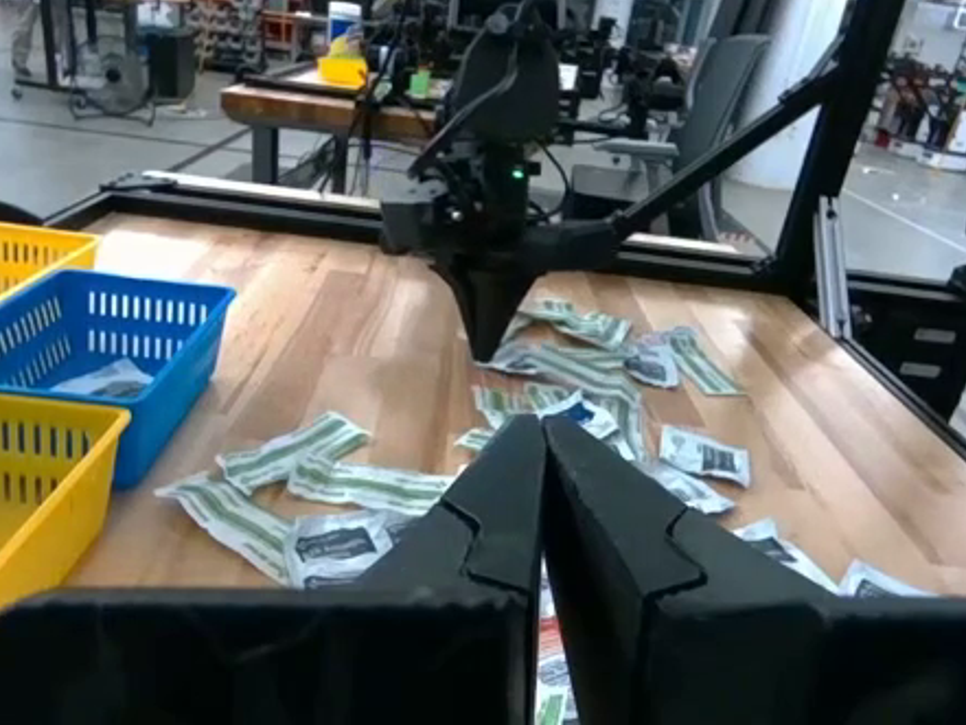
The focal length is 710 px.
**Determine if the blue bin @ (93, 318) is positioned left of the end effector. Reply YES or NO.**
YES.

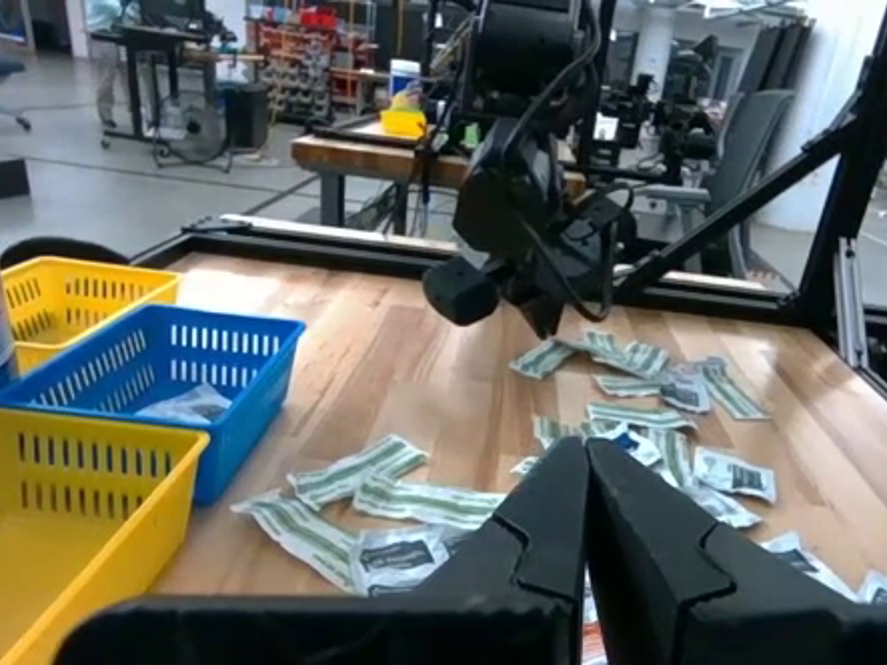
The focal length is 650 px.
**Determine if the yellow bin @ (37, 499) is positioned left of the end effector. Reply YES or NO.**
YES.

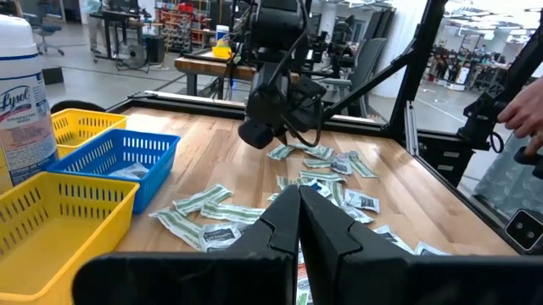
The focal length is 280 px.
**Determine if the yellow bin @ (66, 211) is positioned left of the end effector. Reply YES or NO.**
YES.

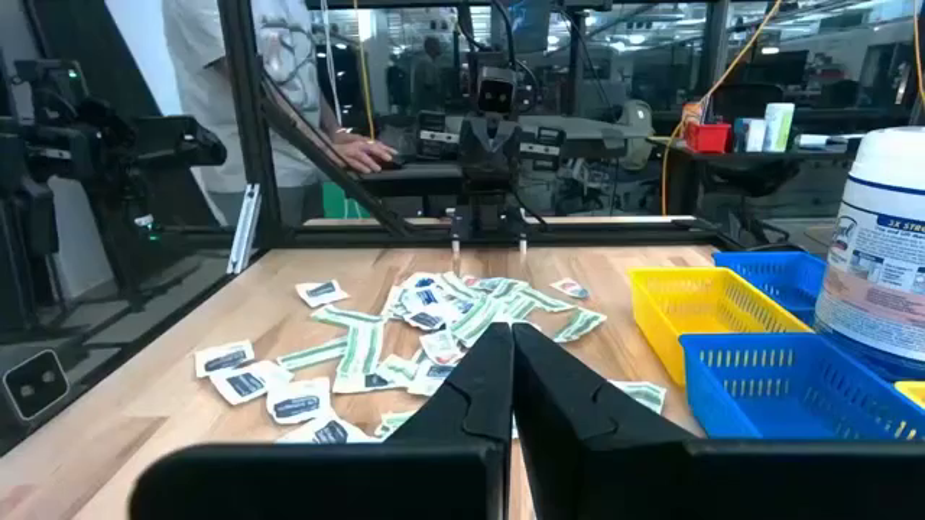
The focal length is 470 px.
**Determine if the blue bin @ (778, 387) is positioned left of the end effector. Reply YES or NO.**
NO.

